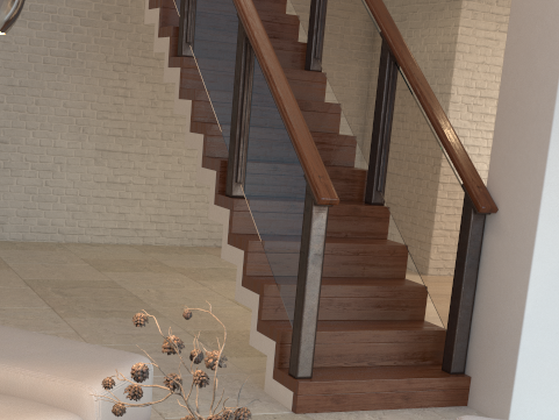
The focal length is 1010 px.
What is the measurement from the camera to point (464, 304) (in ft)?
17.0

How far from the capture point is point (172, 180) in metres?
10.2

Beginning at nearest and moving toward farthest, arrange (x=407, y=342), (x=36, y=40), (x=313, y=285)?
(x=313, y=285) < (x=407, y=342) < (x=36, y=40)

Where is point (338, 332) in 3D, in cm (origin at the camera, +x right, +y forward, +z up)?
(30, 513, -62)

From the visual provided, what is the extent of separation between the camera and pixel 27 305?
6764mm

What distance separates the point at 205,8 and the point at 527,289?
105 inches

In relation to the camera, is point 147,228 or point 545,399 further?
point 147,228

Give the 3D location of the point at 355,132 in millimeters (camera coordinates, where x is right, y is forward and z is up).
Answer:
(465, 6364, 468)

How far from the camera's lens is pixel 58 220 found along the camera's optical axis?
9.77 meters

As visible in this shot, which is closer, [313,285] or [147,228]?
[313,285]

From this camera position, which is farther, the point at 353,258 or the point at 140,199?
the point at 140,199

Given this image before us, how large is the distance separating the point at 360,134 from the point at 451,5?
12.4 ft

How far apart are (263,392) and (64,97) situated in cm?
531

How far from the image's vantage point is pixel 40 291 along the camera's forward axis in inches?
287

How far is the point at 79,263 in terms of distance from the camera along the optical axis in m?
8.67

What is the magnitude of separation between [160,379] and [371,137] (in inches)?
78.7

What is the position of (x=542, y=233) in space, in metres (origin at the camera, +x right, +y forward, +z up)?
(1.24, 4.83, -0.11)

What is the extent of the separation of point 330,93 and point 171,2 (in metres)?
4.09

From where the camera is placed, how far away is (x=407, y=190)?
5.77 meters

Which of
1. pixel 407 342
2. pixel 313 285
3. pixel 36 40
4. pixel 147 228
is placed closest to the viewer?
pixel 313 285

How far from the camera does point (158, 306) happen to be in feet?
23.4

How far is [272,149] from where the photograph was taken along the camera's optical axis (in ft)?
17.4

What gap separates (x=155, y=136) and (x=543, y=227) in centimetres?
585
